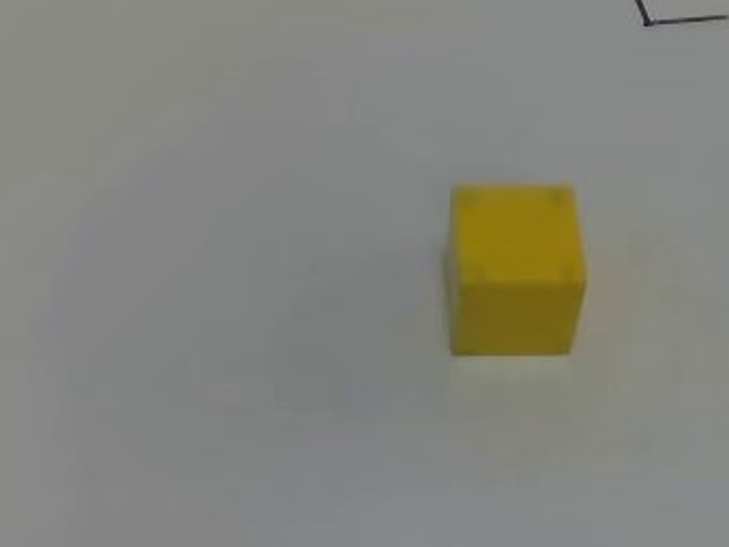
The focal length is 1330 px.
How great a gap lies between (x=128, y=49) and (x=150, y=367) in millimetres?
154

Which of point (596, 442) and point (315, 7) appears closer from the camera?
point (596, 442)

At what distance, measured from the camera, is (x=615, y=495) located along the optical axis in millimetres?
405

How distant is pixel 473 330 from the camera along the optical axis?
428 mm

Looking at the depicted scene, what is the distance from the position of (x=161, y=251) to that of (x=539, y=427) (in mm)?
146

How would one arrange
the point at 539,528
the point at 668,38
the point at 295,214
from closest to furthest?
the point at 539,528, the point at 295,214, the point at 668,38

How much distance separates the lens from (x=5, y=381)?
43.5 centimetres

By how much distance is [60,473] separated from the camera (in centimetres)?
41.2

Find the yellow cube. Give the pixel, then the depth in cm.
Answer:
(519, 273), 40.9 cm

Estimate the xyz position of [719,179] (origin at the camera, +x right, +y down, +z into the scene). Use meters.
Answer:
(0.132, -0.036, 0.491)

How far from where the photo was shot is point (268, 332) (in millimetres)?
447

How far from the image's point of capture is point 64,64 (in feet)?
1.74

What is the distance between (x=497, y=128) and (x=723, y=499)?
17.5cm

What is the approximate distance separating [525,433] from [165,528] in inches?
4.50

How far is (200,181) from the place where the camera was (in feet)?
1.61

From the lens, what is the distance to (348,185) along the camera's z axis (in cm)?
49.0

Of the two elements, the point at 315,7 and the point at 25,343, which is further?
the point at 315,7

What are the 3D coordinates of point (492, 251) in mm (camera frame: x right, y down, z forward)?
(40, -7, 415)
